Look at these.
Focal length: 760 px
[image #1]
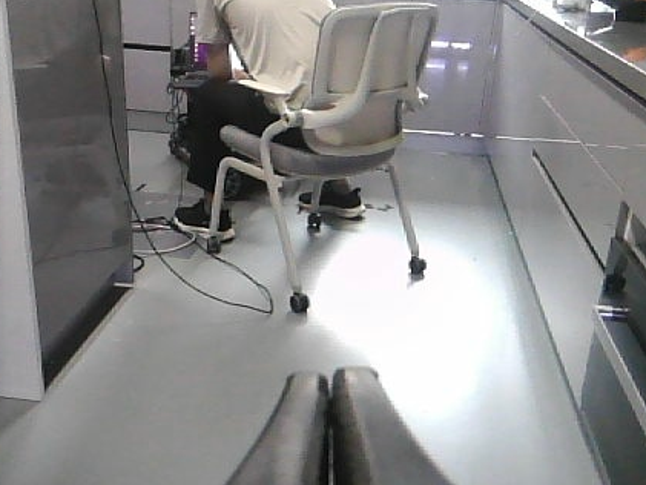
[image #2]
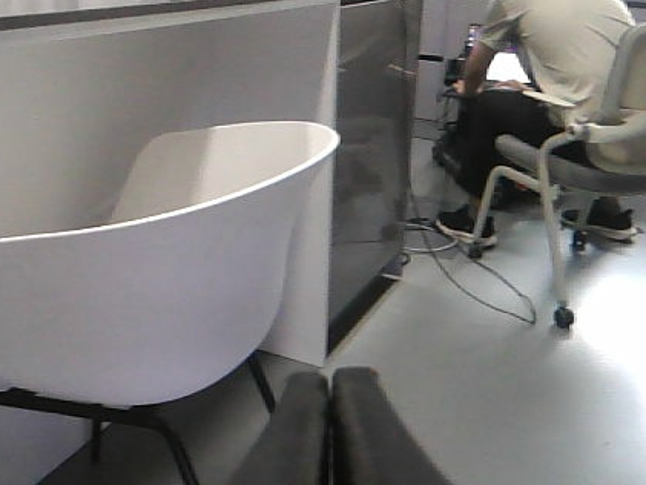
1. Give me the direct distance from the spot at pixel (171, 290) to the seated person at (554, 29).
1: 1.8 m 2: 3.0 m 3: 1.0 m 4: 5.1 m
1
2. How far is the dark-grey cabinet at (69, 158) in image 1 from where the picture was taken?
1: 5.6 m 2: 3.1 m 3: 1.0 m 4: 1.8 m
4
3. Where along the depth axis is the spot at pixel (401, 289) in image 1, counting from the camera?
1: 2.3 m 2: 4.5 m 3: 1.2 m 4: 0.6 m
1
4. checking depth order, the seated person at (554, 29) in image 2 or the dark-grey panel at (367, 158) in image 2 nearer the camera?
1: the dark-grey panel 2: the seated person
1
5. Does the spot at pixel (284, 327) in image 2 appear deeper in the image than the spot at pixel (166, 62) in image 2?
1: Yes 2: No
1
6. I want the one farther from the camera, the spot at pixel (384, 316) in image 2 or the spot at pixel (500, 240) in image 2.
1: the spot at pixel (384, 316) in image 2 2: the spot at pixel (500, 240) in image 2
2
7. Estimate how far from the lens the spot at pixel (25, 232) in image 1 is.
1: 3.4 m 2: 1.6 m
2
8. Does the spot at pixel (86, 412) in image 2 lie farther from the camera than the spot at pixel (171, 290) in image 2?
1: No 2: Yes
2
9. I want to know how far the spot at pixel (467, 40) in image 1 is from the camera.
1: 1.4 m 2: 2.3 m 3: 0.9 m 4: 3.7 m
4
